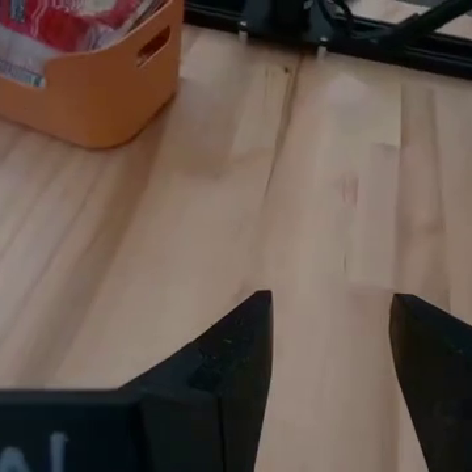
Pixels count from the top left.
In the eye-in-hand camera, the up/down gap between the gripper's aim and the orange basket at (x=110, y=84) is 0.06 meters up.
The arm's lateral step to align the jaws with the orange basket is 0.17 meters left.
